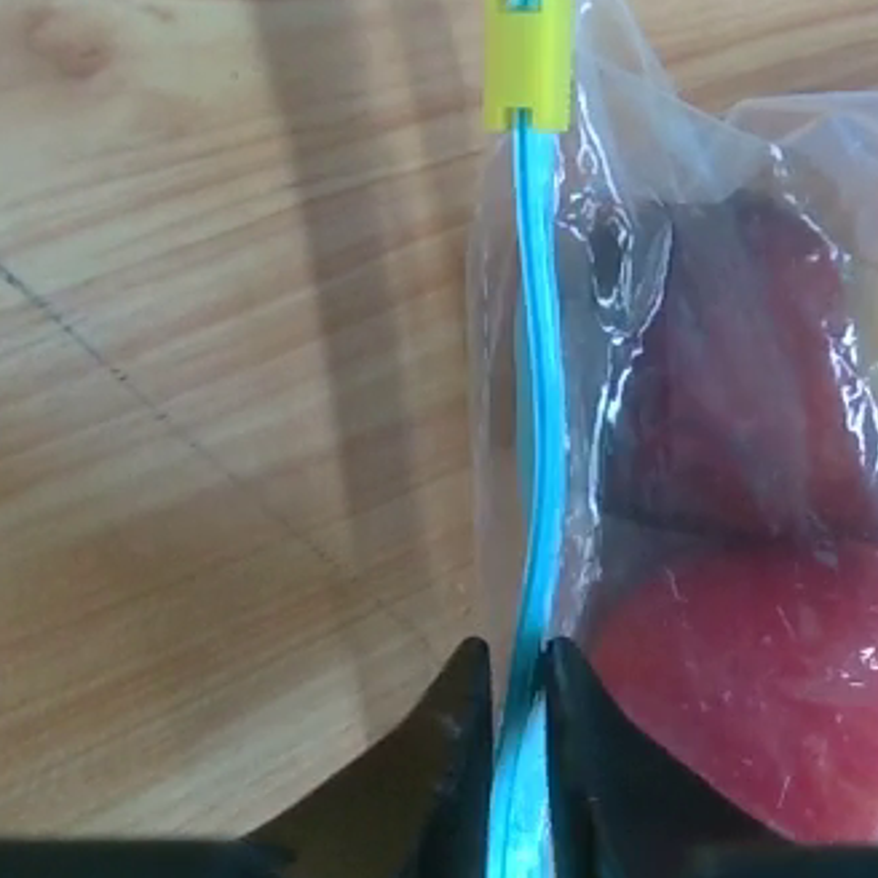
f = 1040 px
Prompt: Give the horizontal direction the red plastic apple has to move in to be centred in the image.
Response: Left.

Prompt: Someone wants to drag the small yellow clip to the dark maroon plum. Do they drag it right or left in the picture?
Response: Right.

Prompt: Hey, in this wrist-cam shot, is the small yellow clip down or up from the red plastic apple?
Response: Up.

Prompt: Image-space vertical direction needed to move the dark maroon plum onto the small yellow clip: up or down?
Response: Up.

